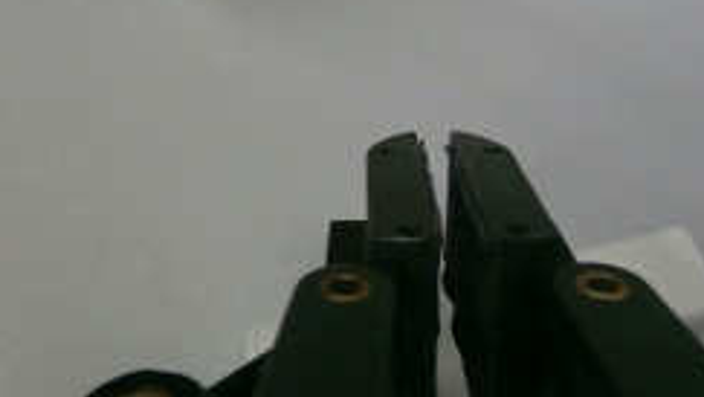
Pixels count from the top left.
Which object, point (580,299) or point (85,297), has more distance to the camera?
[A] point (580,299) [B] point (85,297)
B
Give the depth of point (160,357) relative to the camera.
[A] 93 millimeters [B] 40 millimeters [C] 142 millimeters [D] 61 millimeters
C
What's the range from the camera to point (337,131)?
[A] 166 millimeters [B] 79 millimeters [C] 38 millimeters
A
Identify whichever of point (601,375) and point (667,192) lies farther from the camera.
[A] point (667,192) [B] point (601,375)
A
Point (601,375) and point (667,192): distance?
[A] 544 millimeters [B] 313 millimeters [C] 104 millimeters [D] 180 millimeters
C
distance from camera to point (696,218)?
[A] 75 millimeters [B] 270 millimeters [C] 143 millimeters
C
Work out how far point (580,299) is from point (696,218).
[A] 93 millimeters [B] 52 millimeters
A
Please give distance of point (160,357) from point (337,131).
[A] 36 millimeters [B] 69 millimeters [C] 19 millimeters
B
